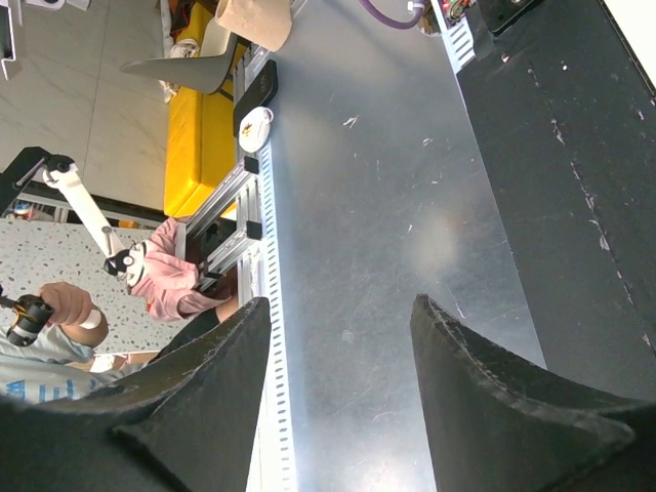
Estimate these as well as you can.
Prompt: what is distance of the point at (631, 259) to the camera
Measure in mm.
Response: ~280 mm

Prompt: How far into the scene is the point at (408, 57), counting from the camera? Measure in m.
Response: ~0.499 m

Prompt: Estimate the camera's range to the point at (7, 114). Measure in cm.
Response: ~227.7 cm

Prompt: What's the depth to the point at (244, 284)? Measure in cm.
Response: ~71.8 cm

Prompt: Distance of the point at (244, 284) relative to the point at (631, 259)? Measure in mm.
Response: ~553 mm

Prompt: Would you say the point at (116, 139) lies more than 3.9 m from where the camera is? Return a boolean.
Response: False

